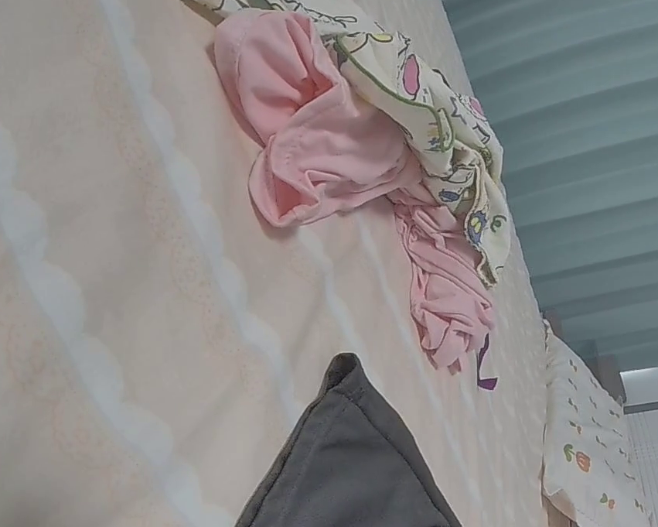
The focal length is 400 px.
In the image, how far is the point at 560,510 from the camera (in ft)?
2.12

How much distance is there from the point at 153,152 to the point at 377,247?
7.82 inches

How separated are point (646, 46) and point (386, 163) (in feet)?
4.77

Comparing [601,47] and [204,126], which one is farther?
[601,47]

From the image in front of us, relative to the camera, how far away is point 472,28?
53.00 inches

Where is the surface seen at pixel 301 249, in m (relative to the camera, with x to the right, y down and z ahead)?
(-0.017, -0.009, 0.255)

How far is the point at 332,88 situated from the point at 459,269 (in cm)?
22.0

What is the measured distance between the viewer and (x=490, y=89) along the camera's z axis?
1.38 meters

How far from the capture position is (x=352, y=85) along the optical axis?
249mm

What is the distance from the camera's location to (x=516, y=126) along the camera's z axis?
4.488 feet

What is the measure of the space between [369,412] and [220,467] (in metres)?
0.11

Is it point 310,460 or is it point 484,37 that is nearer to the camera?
point 310,460

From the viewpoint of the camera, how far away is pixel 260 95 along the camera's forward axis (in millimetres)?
231

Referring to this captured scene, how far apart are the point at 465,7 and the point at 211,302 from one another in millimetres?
1575

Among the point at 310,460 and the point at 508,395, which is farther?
the point at 508,395

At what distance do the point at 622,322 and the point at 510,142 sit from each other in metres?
0.86

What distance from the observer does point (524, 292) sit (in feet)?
3.23

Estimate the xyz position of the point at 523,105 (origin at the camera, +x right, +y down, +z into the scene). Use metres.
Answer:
(0.657, -0.600, 1.336)

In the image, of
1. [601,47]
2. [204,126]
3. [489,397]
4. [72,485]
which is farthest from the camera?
[601,47]

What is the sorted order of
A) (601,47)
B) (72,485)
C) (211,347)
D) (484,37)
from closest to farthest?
(72,485) → (211,347) → (601,47) → (484,37)

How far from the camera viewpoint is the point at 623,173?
1.21 m

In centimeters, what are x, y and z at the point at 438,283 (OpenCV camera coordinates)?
(10.2, 1.7, 37.6)

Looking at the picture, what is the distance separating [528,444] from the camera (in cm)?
63.0
